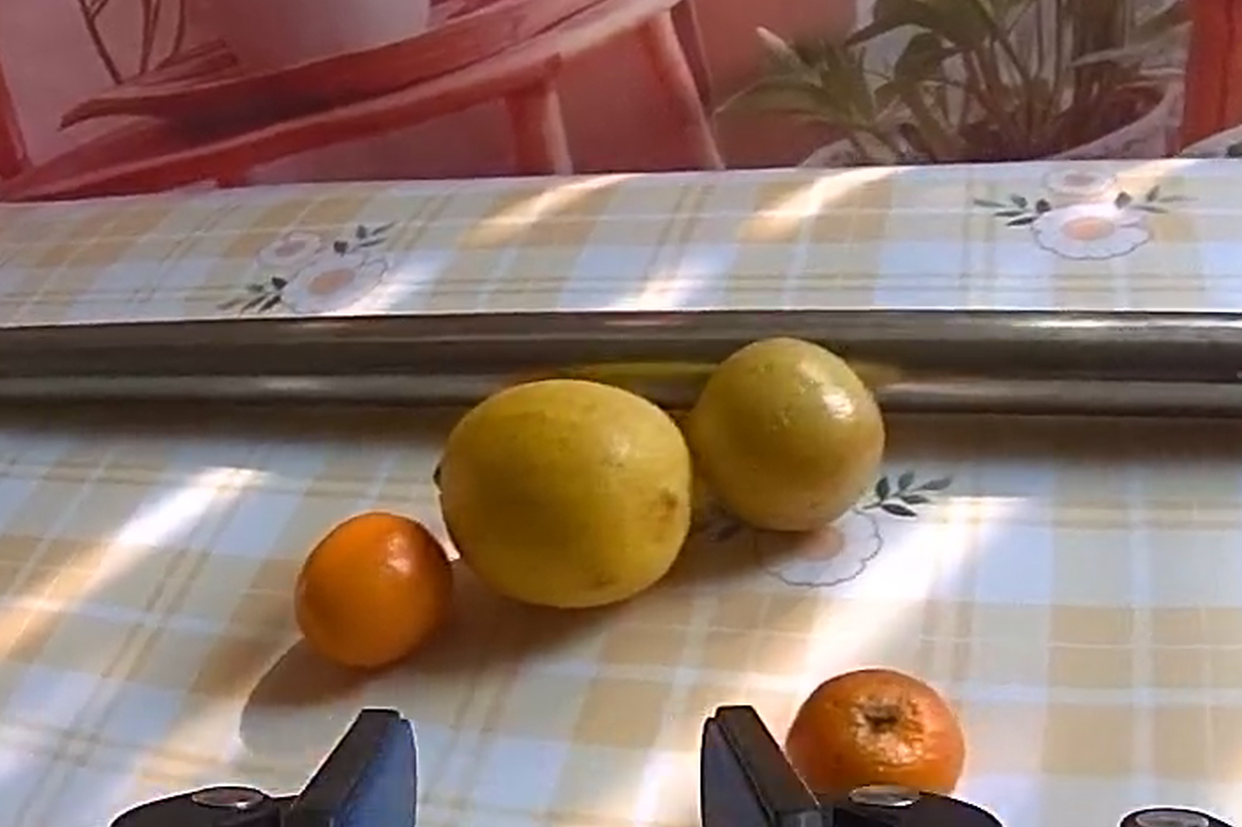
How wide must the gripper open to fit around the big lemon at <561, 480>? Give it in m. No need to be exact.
Best guess: 0.06 meters.
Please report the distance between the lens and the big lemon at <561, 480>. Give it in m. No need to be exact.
Approximately 0.30 meters.
